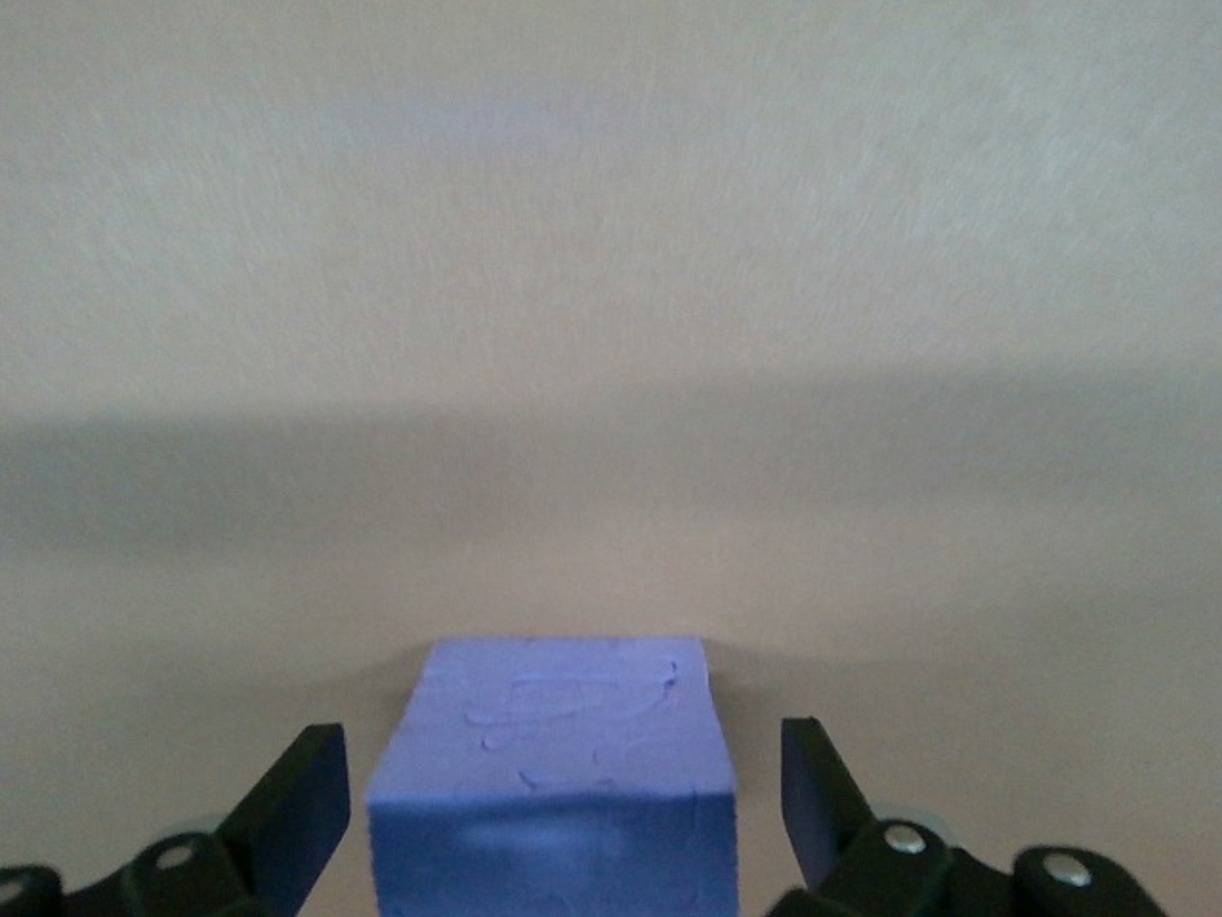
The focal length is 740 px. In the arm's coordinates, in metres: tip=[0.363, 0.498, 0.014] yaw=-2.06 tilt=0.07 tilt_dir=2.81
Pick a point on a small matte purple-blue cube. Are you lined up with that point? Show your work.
Small matte purple-blue cube: pixel (550, 774)
Where the gripper would land: (567, 730)
Gap right in the picture ≈ 0.000 m
Gap up in the picture ≈ 0.015 m (measured parallel to the ground, though from here the point appears below the landing spot)
Picture right, in the arm's axes = (cos(yaw), sin(yaw)) = (cos(-2.06), sin(-2.06)) = (-0.470, -0.883)
Picture up, in the arm's axes = (-sin(yaw), cos(yaw)) = (0.883, -0.470)
Move = gap right × picture right + gap up × picture up = 0.000 × (-0.470, -0.883) + 0.015 × (0.883, -0.470) = (0.013, -0.007) m
New position = tip + move = (0.363, 0.498) + (0.013, -0.007) = (0.376, 0.491) m
Length of the move = √(0.013² + (-0.007)²) = 0.015 m
Lined up (within 0.02 m)? 0.015 < 0.02, so yes
